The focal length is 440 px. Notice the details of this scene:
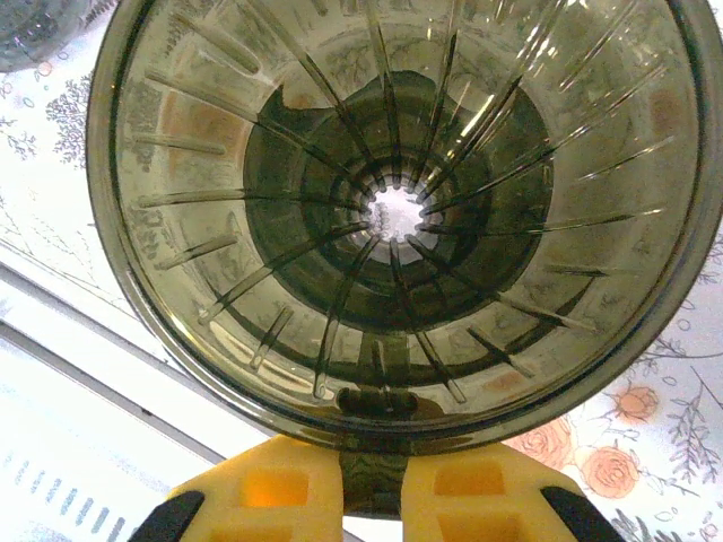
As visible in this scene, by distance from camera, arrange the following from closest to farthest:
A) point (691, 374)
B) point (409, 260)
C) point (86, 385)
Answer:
point (409, 260), point (691, 374), point (86, 385)

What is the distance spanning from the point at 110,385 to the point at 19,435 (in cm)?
6.4

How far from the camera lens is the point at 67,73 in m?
0.260

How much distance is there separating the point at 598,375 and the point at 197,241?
0.084m

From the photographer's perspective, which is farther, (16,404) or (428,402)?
(16,404)

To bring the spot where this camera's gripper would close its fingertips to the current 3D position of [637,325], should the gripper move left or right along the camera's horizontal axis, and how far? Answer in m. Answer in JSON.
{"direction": "right", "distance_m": 0.042}

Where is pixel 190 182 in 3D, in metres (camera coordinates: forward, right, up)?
(0.101, -0.040, 0.020)

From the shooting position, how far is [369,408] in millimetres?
79

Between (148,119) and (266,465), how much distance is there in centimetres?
6.8

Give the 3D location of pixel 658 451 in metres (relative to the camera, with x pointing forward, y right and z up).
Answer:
(0.229, 0.154, -0.095)

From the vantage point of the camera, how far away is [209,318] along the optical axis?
0.088 metres

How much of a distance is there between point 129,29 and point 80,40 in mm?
244

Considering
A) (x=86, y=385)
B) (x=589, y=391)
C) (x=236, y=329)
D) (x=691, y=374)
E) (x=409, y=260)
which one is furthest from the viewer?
(x=86, y=385)

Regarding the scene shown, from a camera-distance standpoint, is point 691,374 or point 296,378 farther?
point 691,374

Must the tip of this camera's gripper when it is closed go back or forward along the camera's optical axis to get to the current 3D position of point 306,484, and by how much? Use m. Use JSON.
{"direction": "back", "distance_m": 0.026}

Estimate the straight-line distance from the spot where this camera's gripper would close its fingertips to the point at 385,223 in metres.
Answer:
0.110

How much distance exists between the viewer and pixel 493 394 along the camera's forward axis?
0.077 metres

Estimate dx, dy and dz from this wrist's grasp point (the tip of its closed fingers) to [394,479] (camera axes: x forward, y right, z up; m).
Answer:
(-0.017, 0.004, -0.001)

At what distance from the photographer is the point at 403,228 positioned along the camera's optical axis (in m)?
0.187

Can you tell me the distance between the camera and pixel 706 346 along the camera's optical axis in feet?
0.751

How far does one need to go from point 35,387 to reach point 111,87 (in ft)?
0.836

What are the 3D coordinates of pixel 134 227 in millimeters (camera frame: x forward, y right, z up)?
(80, -42, 8)

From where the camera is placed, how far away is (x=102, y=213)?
76 millimetres

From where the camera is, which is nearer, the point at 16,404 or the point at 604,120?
the point at 604,120

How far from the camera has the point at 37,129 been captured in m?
0.261

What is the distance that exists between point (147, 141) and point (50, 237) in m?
0.225

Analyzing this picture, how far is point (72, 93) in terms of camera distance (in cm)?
26.0
